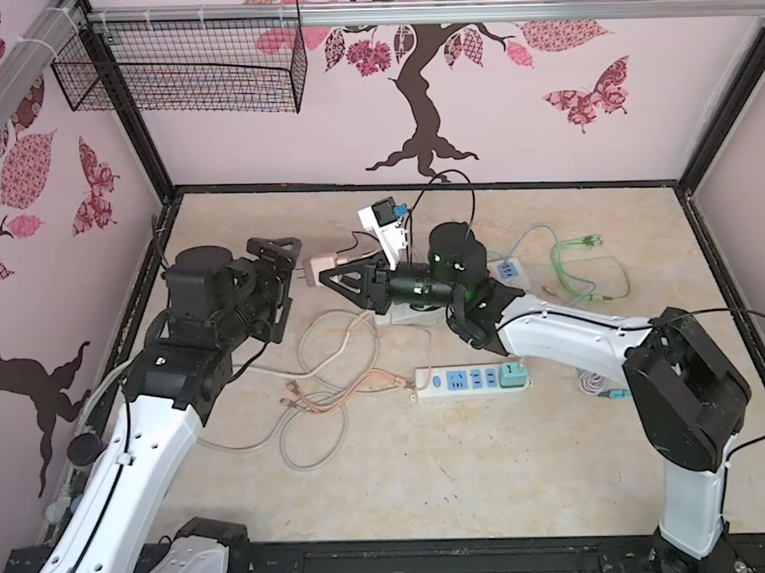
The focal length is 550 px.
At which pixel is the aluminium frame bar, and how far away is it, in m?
(44, 39), 0.811 m
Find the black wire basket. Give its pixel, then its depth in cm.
(235, 51), 96.8 cm
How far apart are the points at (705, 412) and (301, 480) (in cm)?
59.0
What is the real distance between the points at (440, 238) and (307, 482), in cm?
45.2
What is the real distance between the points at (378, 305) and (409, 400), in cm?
27.6
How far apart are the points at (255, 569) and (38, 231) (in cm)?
59.6
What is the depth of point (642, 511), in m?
0.810
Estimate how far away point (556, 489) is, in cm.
83.3
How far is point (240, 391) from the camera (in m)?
0.935
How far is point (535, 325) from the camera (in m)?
0.619
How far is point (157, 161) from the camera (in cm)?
118.6
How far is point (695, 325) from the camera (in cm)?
52.7
